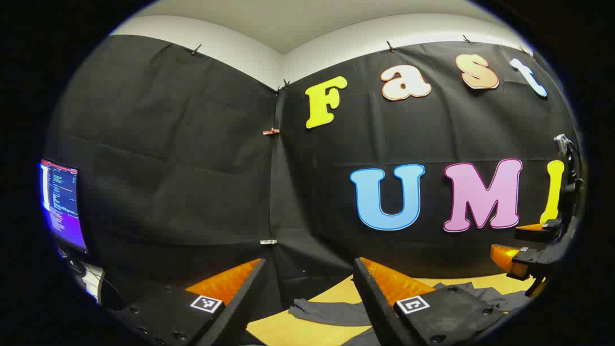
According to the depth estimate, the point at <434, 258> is 56.8 cm from the camera.
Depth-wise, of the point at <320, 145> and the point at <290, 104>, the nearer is the point at <320, 145>.
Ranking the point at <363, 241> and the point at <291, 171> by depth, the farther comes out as the point at <291, 171>.
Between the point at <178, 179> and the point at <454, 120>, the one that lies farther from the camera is the point at <178, 179>.
